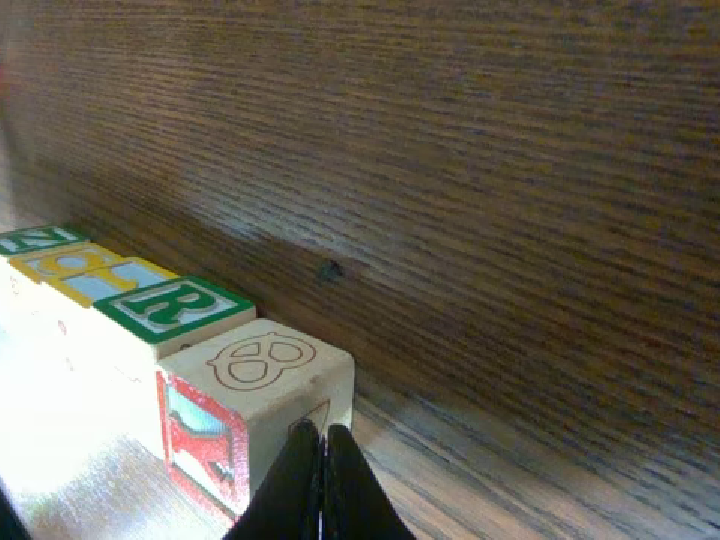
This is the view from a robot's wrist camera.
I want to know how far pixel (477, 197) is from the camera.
Roughly 8.0 cm.
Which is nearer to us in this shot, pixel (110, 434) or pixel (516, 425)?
Pixel (516, 425).
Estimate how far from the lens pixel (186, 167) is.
Roughly 12.5 cm.
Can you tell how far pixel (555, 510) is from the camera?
Roughly 8.5 cm.
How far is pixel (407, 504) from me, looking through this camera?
Roughly 10.6 cm.
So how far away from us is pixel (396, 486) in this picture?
Roughly 10.6 cm.
